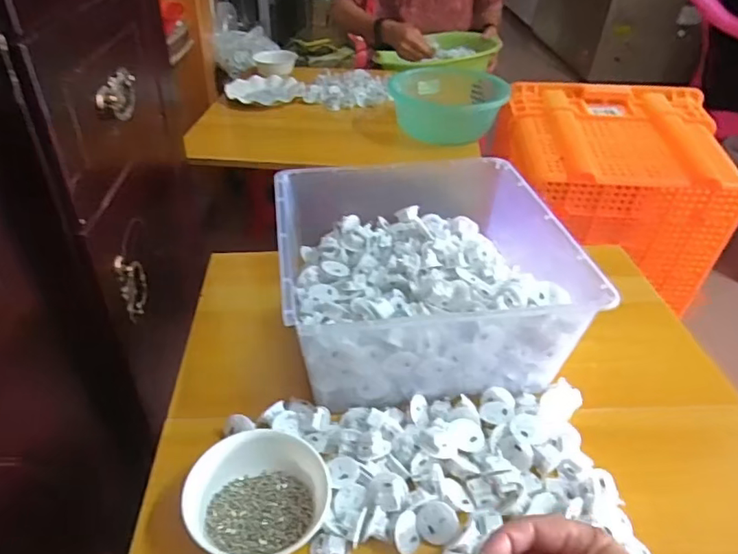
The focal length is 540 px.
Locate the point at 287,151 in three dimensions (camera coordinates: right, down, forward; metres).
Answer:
(-0.165, -0.255, 1.088)

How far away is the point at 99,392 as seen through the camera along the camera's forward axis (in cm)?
59.5

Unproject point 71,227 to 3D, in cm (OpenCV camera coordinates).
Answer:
(-28.0, -4.7, 48.8)

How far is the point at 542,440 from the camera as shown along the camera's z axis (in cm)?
51.2

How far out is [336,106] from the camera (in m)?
1.160

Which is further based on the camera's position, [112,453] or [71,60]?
[112,453]

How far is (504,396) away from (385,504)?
0.176 m

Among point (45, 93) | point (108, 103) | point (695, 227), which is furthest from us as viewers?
point (695, 227)

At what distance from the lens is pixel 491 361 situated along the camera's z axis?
1.753ft

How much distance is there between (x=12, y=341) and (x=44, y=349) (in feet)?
0.144

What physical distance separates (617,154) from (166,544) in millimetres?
881

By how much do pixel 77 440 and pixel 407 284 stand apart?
1.298ft

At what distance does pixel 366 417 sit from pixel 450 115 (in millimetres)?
713

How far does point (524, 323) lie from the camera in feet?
1.677

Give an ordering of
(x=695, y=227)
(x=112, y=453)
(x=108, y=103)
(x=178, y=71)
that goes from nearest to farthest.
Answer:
(x=108, y=103)
(x=112, y=453)
(x=695, y=227)
(x=178, y=71)

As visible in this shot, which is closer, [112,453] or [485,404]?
[485,404]

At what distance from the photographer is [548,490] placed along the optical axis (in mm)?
487

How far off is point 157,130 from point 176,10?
0.761 meters

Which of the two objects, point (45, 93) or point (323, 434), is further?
point (323, 434)

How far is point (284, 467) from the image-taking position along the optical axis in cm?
48.5

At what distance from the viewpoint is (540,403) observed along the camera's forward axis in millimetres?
551

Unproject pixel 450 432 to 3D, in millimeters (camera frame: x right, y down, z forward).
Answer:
(75, 145, 509)

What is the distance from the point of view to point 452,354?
1.708 ft
